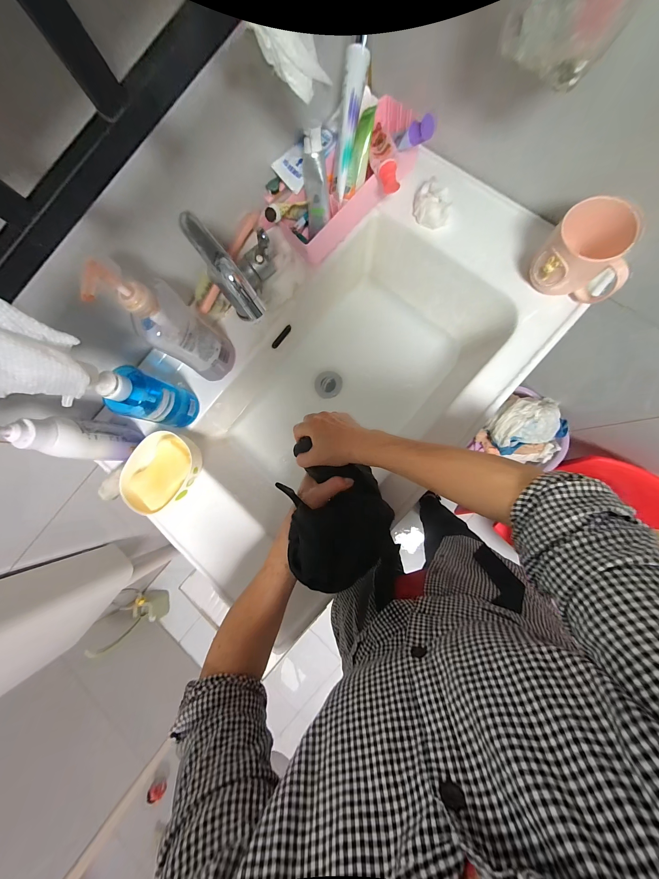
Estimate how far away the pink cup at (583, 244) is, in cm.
37.0
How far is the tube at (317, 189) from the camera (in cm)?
41.9
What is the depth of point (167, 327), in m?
0.35
